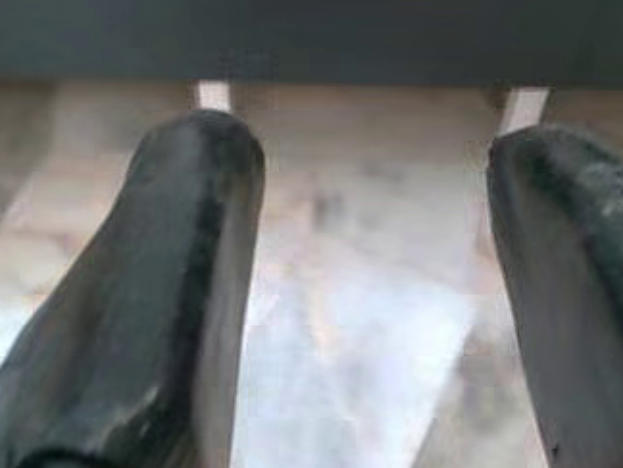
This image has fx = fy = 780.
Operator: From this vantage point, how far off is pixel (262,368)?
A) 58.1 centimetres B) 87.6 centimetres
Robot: B) 87.6 centimetres
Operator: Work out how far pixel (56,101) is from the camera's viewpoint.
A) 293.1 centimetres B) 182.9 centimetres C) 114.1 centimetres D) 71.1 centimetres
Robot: C) 114.1 centimetres
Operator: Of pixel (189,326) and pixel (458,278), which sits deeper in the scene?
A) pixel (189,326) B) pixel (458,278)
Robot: B) pixel (458,278)
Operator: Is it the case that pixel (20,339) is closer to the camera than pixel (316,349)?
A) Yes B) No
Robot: A) Yes
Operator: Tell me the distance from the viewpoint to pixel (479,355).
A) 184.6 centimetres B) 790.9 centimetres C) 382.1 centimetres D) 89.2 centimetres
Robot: D) 89.2 centimetres
